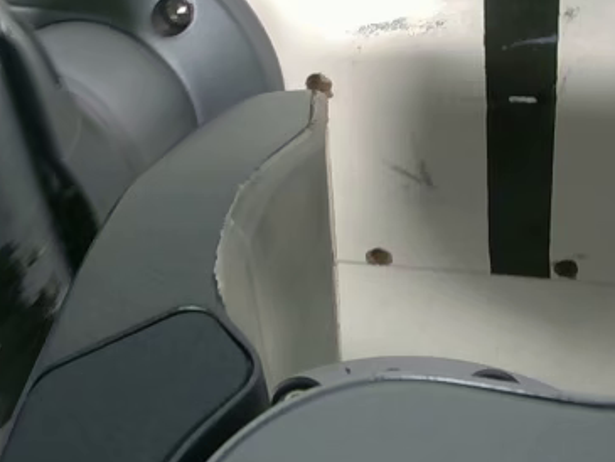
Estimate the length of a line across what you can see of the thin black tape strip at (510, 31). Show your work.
Actual size ≈ 2.0 cm
Endpoints: (483, 31), (558, 32)
Size in pixels = √((558 - 483)² + (32 - 31)²) = 75 px
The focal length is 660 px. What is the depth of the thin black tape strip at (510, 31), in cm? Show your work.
Depth = focal length · actual size / size in pixels = 660 · 2.0 / 75 = 17.6 cm
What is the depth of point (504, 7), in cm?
18.2
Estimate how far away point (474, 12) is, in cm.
18.6
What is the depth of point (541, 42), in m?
0.185
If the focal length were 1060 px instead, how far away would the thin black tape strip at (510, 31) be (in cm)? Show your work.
Depth = focal length · actual size / size in pixels = 1060 · 2.0 / 75 = 28.3 cm
